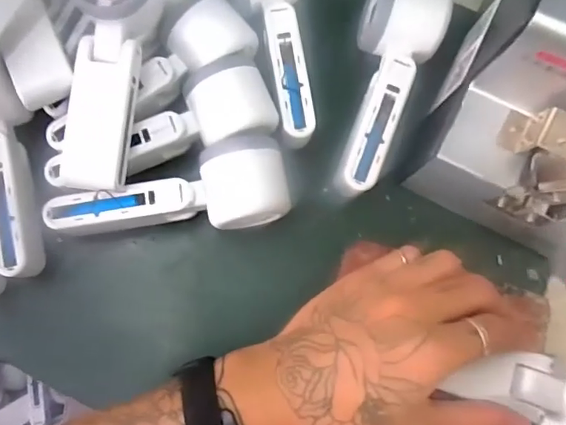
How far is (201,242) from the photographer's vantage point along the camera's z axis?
0.36 m

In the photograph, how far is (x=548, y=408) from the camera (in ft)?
1.02

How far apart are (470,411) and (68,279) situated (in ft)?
0.88

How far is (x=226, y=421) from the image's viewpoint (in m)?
0.27

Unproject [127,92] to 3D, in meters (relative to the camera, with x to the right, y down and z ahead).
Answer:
(-0.102, -0.078, 0.314)

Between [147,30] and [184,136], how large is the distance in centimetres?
8.9

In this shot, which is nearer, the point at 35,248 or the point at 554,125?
the point at 554,125

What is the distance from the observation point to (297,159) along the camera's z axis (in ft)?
1.27

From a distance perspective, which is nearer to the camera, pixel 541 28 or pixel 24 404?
pixel 541 28

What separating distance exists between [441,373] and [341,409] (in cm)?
5.4

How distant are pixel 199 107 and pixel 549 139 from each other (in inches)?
8.45

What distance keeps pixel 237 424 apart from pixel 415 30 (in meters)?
0.29

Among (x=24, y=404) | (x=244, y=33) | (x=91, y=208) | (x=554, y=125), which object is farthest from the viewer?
(x=24, y=404)

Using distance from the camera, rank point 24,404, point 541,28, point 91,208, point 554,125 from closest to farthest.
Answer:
point 541,28
point 554,125
point 91,208
point 24,404

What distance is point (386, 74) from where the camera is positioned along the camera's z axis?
0.36 metres

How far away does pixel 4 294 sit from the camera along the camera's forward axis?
0.33 meters

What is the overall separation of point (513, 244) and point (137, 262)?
0.889ft

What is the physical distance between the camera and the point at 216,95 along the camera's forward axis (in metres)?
0.34

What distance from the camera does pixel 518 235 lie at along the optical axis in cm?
37.5

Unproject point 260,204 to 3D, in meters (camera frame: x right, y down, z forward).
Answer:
(-0.016, -0.006, 0.344)

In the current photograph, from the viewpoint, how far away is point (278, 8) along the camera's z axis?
363 millimetres

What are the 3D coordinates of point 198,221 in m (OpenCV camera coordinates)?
(-0.063, 0.006, 0.365)

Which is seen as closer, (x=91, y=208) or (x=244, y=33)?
(x=91, y=208)
